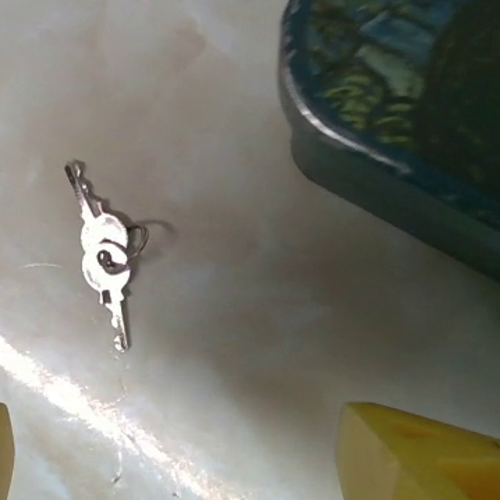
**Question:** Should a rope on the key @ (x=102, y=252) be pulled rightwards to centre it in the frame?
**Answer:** yes

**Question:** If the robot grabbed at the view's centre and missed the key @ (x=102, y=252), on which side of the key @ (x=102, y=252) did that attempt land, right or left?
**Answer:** right

